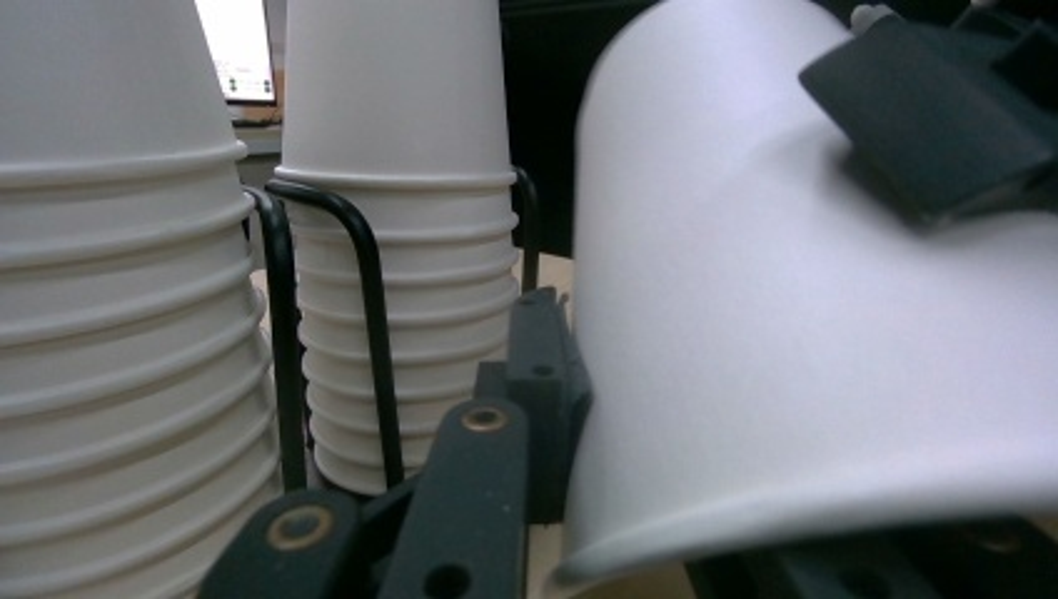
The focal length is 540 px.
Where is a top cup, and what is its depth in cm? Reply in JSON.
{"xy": [395, 111], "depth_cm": 16.6}
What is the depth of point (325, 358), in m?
0.19
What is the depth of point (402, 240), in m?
0.17
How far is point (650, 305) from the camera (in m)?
0.08
